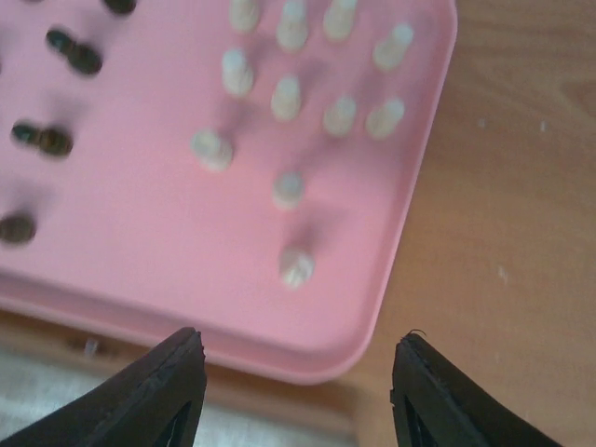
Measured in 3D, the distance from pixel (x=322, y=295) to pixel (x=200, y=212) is 77 mm.
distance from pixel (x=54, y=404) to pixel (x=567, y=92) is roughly 311 mm
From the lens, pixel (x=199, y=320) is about 190 mm away.
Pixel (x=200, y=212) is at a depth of 189 mm.
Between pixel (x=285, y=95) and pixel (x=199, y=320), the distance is 120 mm.
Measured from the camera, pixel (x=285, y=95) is 165 mm away.
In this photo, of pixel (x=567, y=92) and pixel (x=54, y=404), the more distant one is pixel (x=567, y=92).
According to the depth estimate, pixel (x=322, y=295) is 194 mm from the camera.
